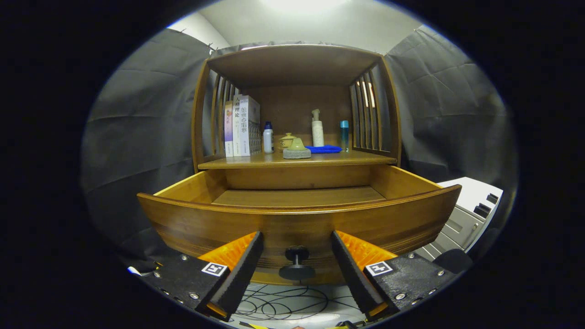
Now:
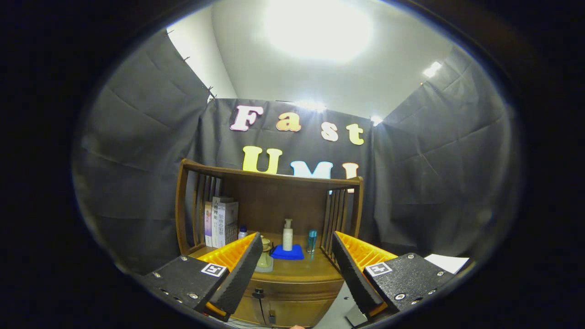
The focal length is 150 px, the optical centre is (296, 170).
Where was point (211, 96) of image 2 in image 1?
[212, 50]
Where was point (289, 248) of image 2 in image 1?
[320, 144]
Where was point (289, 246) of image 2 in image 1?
[320, 141]
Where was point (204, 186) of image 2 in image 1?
[223, 87]
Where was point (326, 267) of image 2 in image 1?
[370, 154]
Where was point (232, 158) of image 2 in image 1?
hidden
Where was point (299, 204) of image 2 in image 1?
[324, 102]
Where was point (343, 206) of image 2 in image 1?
[371, 84]
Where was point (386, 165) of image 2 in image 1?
[400, 86]
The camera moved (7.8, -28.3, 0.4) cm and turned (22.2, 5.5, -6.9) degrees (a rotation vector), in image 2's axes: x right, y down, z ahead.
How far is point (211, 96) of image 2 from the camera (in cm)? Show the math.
In image 1: (212, 50)
Lens distortion: too large to triangulate
Depth ≈ 131.7 cm
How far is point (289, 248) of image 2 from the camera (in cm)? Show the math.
In image 1: (320, 144)
Lens distortion: too large to triangulate
Depth ≈ 59.0 cm
